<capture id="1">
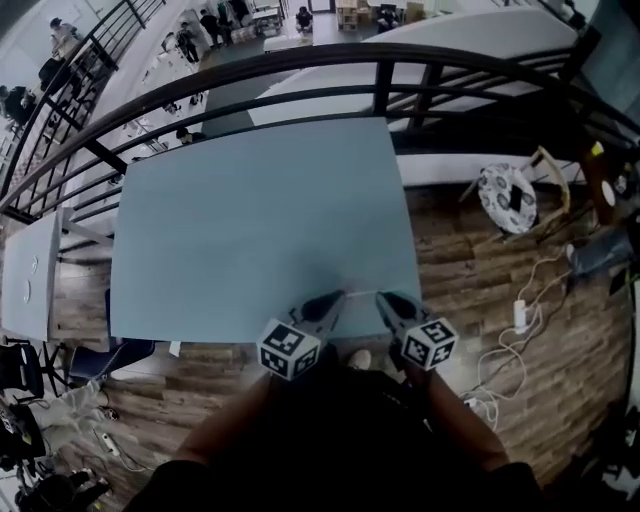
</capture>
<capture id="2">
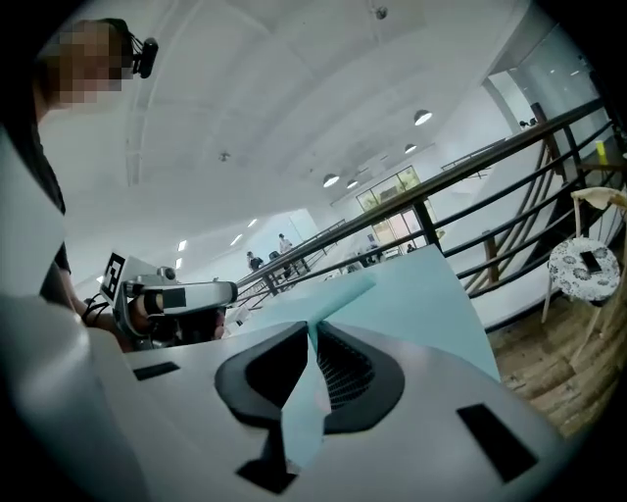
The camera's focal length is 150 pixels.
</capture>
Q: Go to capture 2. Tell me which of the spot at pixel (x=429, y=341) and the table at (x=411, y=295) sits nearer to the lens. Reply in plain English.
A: Of the two, the spot at pixel (x=429, y=341) and the table at (x=411, y=295), the one nearest the camera is the spot at pixel (x=429, y=341).
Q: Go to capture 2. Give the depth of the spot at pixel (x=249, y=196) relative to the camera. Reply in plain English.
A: In camera coordinates, the spot at pixel (x=249, y=196) has a depth of 3.87 m.
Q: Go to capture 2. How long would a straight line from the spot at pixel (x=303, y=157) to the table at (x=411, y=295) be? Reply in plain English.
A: Measured in 3D, the distance from the spot at pixel (x=303, y=157) to the table at (x=411, y=295) is 4.88 m.
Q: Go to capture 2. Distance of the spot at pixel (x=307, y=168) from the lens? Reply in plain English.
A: Seen from the camera, the spot at pixel (x=307, y=168) lies at a depth of 4.78 m.
